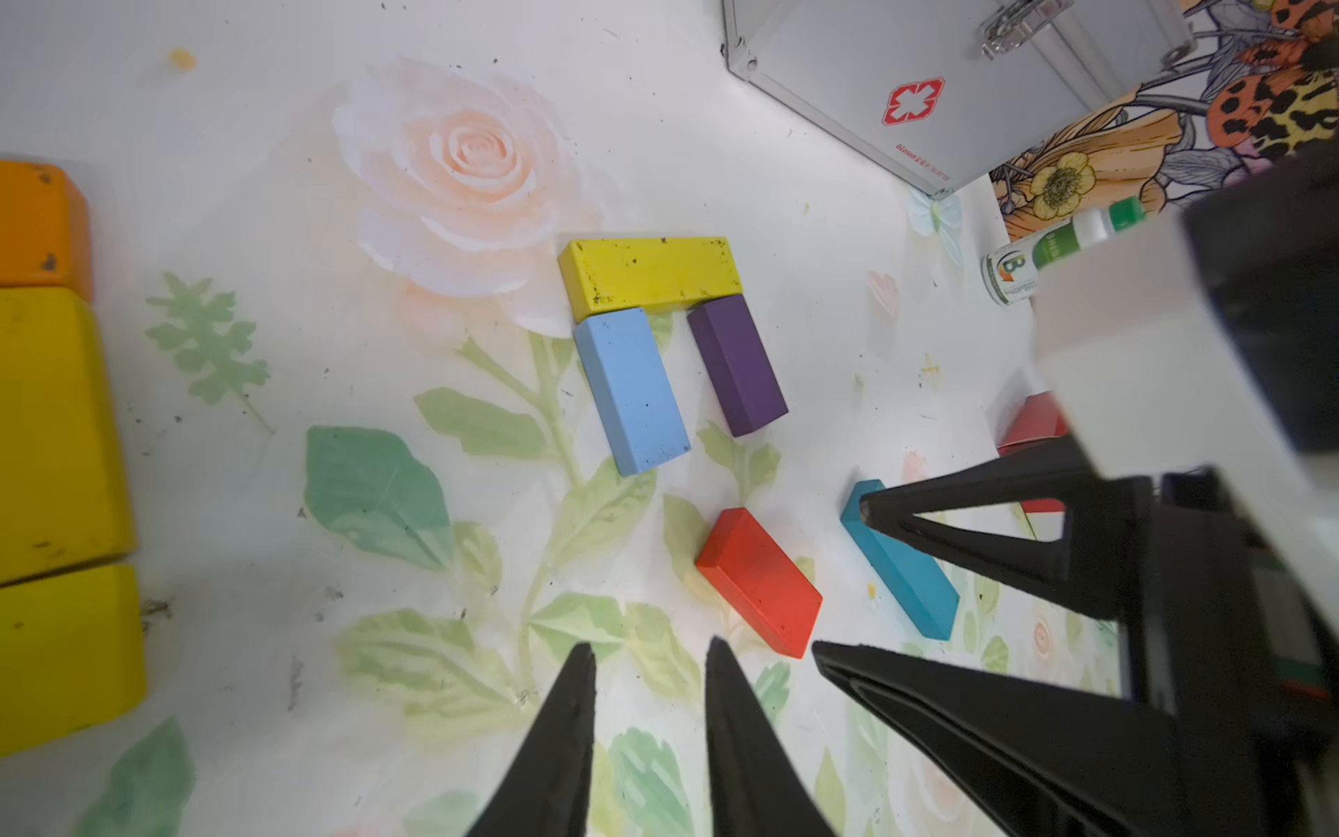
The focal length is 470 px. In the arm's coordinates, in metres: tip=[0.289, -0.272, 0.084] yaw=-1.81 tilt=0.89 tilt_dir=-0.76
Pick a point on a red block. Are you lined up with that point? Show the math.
Red block: pixel (757, 578)
Where the gripper would land if it went straight down: (533, 621)
Error right in the picture: about 0.092 m
Error up in the picture: about 0.010 m
Picture right, in the arm's axes = (cos(yaw), sin(yaw)) = (cos(-1.81), sin(-1.81)) = (-0.237, -0.972)
Picture up, in the arm's axes = (-sin(yaw), cos(yaw)) = (0.972, -0.237)
Move = error right * picture right + error up * picture up = 0.092 * (-0.237, -0.972) + 0.010 * (0.972, -0.237) = (-0.012, -0.092) m
Goal = tip + move = (0.289, -0.272) + (-0.012, -0.092) = (0.277, -0.364) m
Length of the move = sqrt((-0.012)^2 + (-0.092)^2) = 0.093 m
Lined up (within 0.02 m)? 0.093 >= 0.02, so no
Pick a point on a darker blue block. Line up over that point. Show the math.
Darker blue block: pixel (905, 570)
Where the gripper would land if it went straight down: (533, 621)
Error right in the picture: about 0.205 m
Error up in the picture: about 0.010 m
Picture right, in the arm's axes = (cos(yaw), sin(yaw)) = (cos(-1.81), sin(-1.81)) = (-0.237, -0.972)
Picture up, in the arm's axes = (-sin(yaw), cos(yaw)) = (0.972, -0.237)
Move = error right * picture right + error up * picture up = 0.205 * (-0.237, -0.972) + 0.010 * (0.972, -0.237) = (-0.039, -0.202) m
Goal = tip + move = (0.289, -0.272) + (-0.039, -0.202) = (0.250, -0.474) m
Length of the move = sqrt((-0.039)^2 + (-0.202)^2) = 0.206 m
Lined up already (within 0.02 m)? 0.206 >= 0.02, so no
